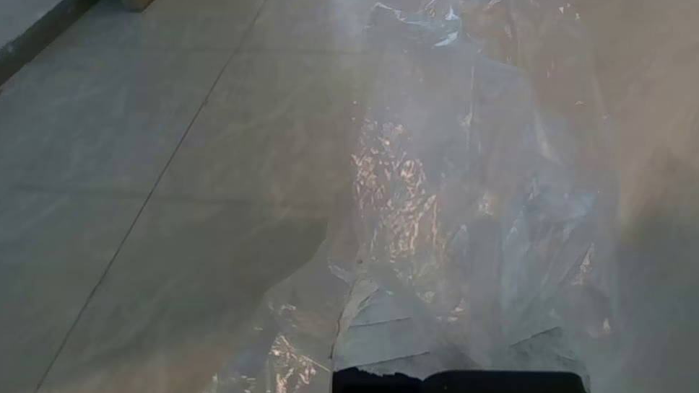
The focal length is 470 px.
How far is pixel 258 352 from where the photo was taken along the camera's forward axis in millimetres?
787

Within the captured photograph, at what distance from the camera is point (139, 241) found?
0.97 metres

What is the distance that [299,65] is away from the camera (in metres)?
1.38

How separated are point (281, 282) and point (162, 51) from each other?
3.101 ft

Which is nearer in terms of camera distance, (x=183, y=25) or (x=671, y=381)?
(x=671, y=381)

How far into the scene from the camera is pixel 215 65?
1.40 meters

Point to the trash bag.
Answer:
(476,155)

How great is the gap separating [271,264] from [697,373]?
75.4 centimetres

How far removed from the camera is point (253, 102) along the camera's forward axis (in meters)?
1.27

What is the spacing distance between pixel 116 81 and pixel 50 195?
0.44 meters

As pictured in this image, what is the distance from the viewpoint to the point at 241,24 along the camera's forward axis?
1.57 meters

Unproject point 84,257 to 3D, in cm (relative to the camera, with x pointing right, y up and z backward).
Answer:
(-51.0, -11.7, -95.4)

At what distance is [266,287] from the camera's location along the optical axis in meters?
0.88

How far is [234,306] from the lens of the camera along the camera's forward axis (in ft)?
2.82

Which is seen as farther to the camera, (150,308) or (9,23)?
(9,23)

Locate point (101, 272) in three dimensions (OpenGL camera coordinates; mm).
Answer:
(-466, -142, -928)

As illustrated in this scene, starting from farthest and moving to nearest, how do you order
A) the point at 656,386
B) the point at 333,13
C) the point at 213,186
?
the point at 333,13
the point at 213,186
the point at 656,386

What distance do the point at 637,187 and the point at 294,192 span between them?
2.440 feet
